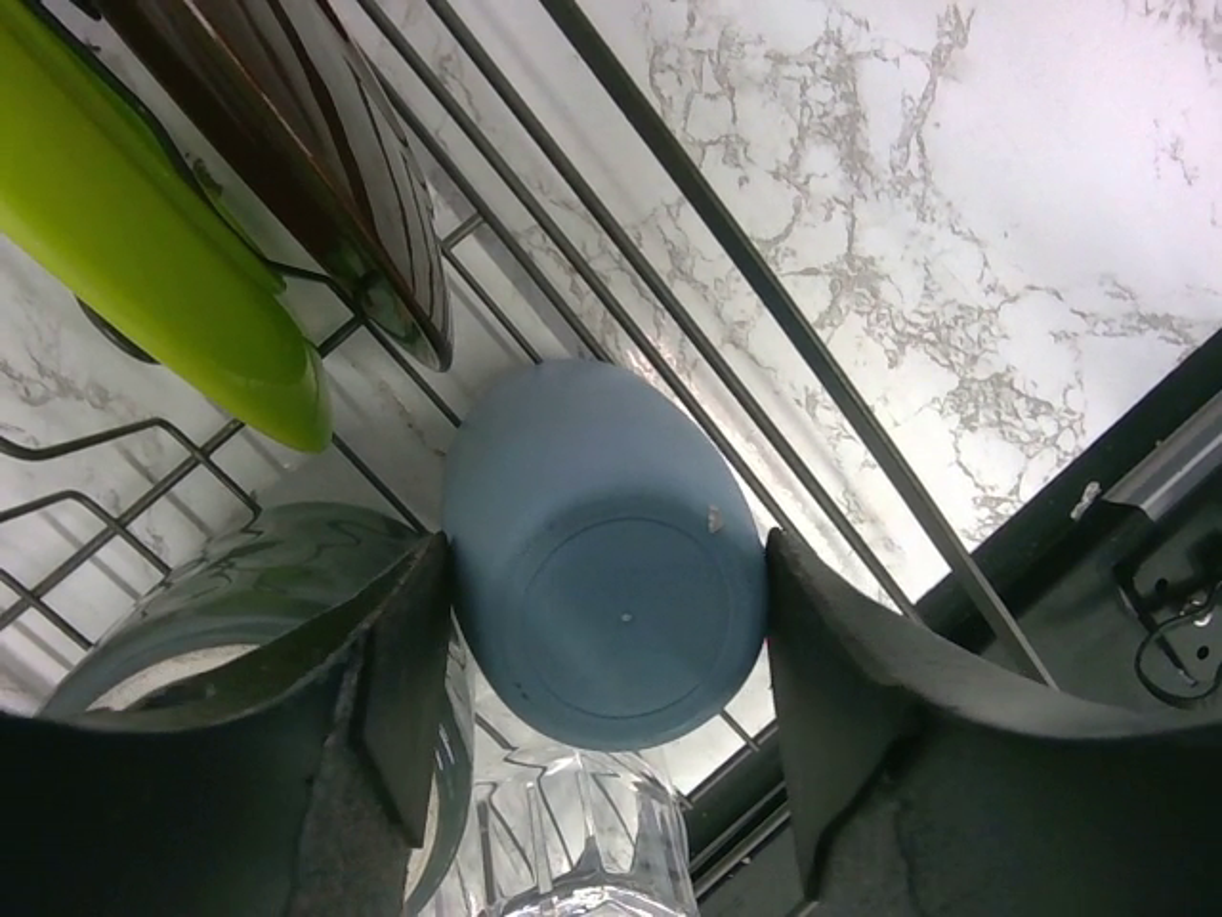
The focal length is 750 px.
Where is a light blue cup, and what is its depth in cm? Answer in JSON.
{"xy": [613, 583], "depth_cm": 12.6}
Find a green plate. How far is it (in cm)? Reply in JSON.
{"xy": [96, 201], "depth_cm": 9.8}
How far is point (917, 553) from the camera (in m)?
0.287
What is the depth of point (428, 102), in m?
0.226
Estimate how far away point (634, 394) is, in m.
0.169
